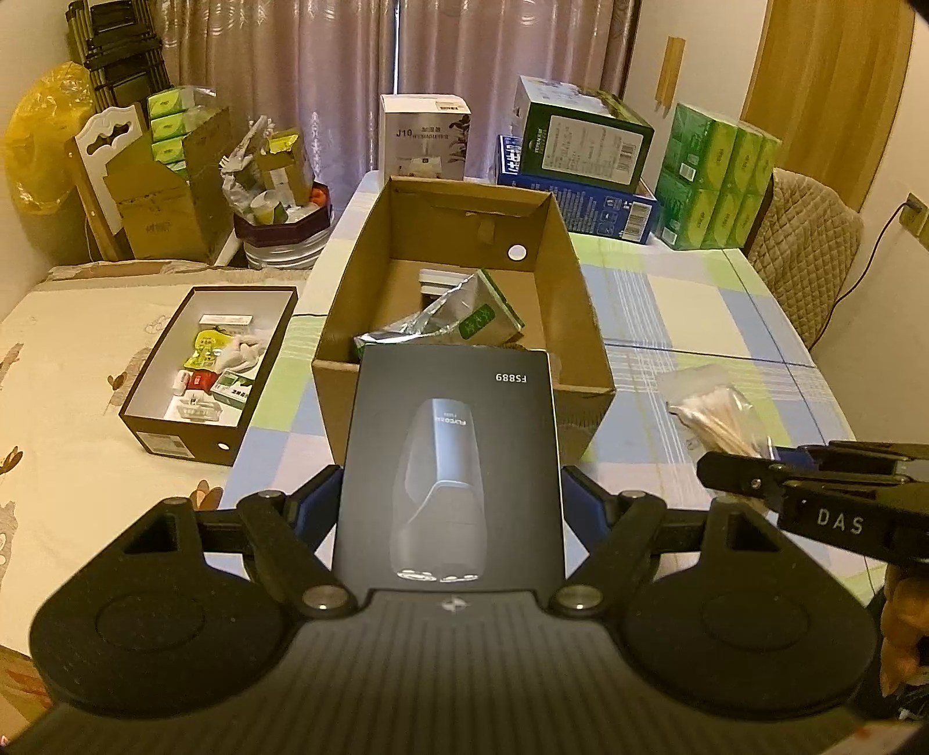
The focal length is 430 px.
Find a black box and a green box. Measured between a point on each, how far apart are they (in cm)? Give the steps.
Black box: pixel (450, 486), depth ≈ 14.0 cm
Green box: pixel (688, 205), depth ≈ 64.6 cm
Gap in the image plane ≈ 52.8 cm
Depth gap = 64.6 - 14.0 = 50.6 cm
Straight-line distance = √(gap in the image plane² + depth gap²) = √(52.8² + 50.6²) = 73.1 cm
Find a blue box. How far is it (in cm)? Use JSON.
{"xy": [595, 211], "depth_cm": 66.9}
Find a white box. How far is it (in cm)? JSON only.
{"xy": [424, 129], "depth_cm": 59.3}
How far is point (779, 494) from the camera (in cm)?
13.9
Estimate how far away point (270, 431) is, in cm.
39.0
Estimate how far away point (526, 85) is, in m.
0.640
